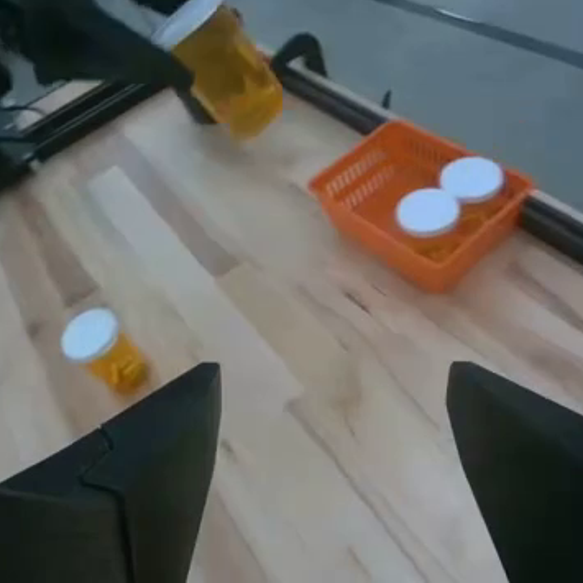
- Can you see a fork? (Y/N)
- N.
